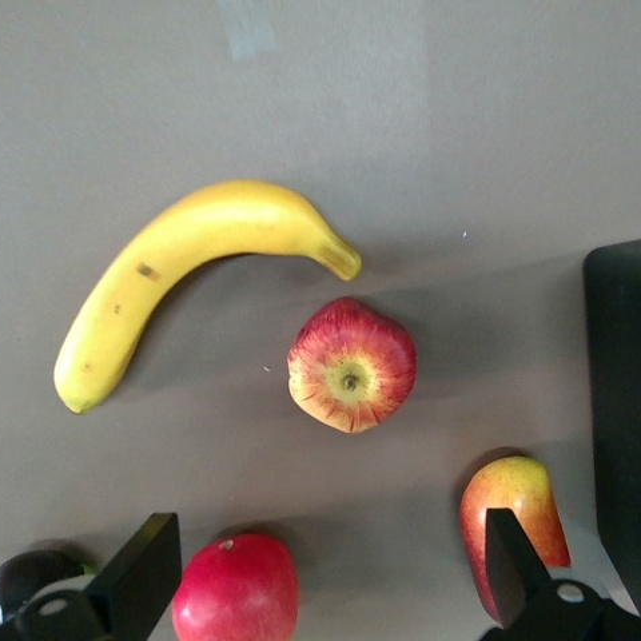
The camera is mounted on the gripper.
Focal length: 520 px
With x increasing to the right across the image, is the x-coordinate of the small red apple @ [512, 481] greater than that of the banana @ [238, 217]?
Yes
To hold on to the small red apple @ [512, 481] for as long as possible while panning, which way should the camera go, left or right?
Right
